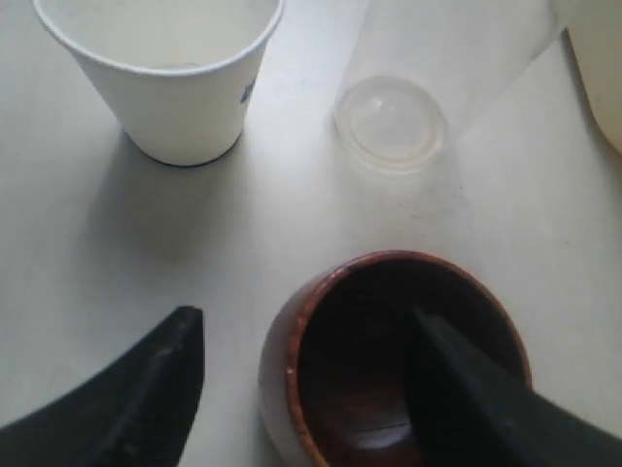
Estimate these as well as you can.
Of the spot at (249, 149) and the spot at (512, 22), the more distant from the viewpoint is the spot at (249, 149).
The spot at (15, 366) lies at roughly 18.2 cm from the camera.
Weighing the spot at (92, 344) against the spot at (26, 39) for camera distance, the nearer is the spot at (92, 344).
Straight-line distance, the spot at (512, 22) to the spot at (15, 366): 21.0 cm.
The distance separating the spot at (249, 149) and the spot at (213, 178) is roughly 2.2 cm.
